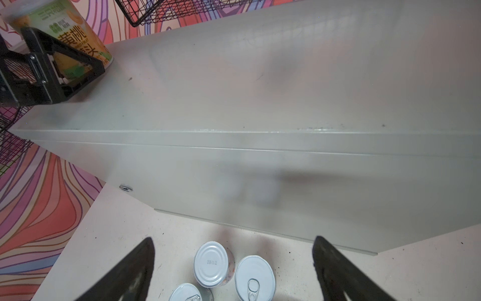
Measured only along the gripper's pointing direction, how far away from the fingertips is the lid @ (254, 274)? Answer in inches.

About 4.8 in.

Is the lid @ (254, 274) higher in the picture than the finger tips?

No.

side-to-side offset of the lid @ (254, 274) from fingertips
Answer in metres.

Estimate: 0.048 m to the right.

